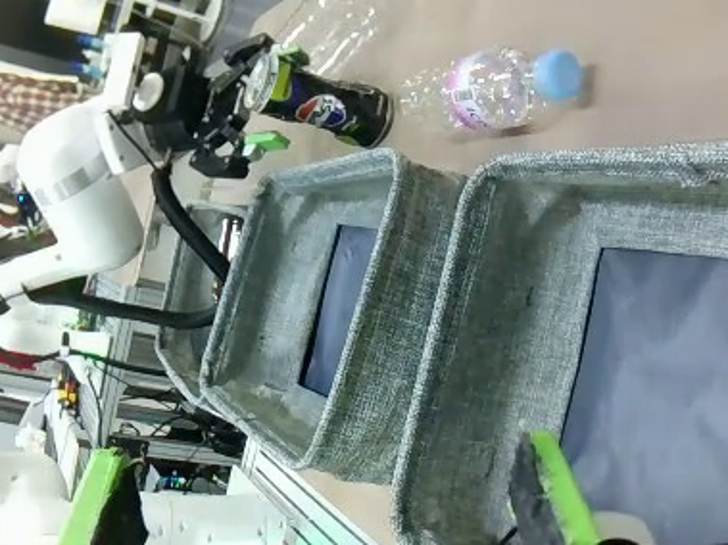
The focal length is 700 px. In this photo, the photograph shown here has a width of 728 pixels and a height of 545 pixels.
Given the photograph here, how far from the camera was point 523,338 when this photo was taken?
0.41 metres

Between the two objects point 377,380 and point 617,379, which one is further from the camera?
point 377,380

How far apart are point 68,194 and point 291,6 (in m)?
0.48

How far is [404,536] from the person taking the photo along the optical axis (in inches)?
14.56

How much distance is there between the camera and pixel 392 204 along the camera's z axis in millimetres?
426

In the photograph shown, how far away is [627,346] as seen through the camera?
1.182 ft

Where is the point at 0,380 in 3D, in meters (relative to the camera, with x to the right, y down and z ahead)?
(-1.802, 0.548, 3.120)

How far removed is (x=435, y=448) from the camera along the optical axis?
1.270 ft

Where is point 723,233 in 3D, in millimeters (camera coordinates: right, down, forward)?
(178, -19, 313)

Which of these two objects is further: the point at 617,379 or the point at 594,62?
the point at 594,62

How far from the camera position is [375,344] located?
0.42 meters

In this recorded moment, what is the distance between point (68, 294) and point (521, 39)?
22.23 inches

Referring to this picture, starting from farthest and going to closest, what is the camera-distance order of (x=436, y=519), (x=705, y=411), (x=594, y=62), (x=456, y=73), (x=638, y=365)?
(x=456, y=73) → (x=594, y=62) → (x=436, y=519) → (x=638, y=365) → (x=705, y=411)

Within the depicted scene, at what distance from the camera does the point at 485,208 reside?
0.38m

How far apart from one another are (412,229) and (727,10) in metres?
0.23

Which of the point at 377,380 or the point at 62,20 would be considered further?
the point at 62,20

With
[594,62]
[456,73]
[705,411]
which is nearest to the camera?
[705,411]

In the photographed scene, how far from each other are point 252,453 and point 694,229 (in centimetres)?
87.6

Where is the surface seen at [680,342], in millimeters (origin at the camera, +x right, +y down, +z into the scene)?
(162, 35, 330)

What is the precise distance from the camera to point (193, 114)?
2.179ft

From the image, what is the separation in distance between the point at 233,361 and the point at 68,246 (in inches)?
8.67

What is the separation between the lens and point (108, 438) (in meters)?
2.21

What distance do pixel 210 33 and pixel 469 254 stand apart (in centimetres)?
476.3
